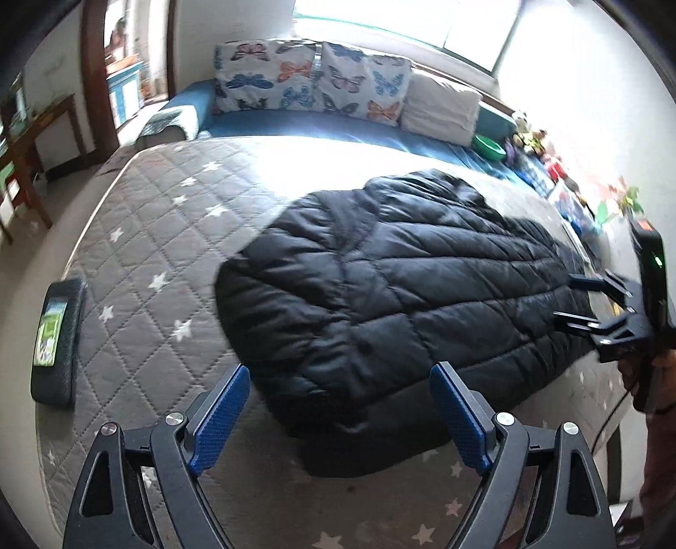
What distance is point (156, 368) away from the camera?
21.2 cm

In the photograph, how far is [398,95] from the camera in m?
1.392

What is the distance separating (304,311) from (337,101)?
69.94 inches

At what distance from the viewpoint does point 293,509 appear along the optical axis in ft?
0.565

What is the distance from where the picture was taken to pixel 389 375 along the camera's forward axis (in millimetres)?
169

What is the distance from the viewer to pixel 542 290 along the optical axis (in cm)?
26.6

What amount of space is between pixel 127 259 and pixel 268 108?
1604mm

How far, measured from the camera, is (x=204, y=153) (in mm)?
408

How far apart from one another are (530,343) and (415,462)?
0.570ft

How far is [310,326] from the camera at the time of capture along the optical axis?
0.589 ft

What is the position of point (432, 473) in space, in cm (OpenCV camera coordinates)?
(9.6, 18.8, 20.9)

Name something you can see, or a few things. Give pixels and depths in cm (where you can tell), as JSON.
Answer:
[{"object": "black quilted puffer jacket", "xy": [393, 287], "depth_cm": 20.9}, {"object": "grey star-patterned mattress", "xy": [161, 220], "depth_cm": 30.7}, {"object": "phone", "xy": [53, 334]}]

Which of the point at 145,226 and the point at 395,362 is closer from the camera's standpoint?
the point at 395,362

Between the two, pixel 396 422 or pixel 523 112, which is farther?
pixel 523 112

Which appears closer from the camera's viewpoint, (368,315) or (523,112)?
(368,315)

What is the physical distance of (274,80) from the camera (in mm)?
1202

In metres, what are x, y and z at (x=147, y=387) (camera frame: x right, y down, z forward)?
(-0.198, 0.098, 0.199)

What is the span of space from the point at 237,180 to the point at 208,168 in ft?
0.252
